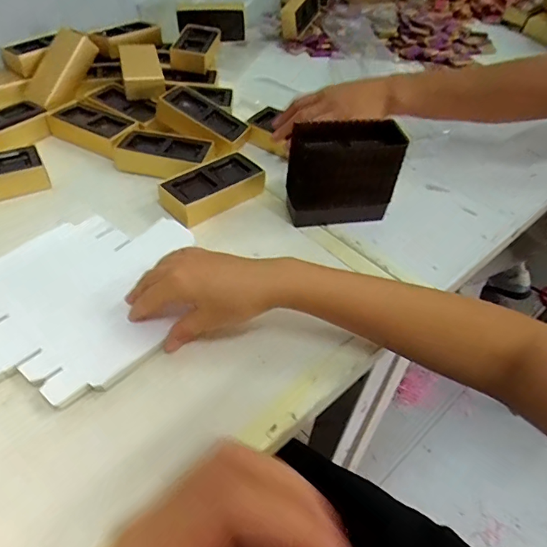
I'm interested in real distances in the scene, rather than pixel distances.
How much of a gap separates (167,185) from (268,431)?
29.8cm

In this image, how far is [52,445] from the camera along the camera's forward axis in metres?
0.324

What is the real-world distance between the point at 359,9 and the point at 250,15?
310mm

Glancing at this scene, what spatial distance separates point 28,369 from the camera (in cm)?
36.3

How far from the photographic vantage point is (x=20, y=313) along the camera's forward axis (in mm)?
401

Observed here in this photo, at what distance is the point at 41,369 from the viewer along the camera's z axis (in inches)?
14.31

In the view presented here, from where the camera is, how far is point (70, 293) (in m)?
0.420

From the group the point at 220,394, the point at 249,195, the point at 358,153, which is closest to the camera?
the point at 220,394

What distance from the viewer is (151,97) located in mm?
633

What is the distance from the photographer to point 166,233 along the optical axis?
482mm

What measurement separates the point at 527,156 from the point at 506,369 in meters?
0.451

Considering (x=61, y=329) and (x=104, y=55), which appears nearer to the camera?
(x=61, y=329)

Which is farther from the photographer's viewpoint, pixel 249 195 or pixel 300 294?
pixel 249 195

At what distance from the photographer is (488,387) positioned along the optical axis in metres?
0.351

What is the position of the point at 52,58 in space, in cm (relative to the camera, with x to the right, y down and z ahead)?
(-32.5, -31.6, 66.5)

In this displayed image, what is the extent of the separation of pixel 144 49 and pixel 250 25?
295 millimetres

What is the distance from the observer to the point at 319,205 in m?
0.505

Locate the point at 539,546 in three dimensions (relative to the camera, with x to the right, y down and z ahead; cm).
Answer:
(56.8, 58.1, 96.2)

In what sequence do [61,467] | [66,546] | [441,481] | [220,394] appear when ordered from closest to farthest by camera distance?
[66,546]
[61,467]
[220,394]
[441,481]

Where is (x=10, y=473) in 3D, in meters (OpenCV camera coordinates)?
(-0.182, 0.139, 0.311)

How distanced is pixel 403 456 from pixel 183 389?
2.916ft

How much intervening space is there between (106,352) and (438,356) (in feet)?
0.883

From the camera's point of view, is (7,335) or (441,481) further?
(441,481)
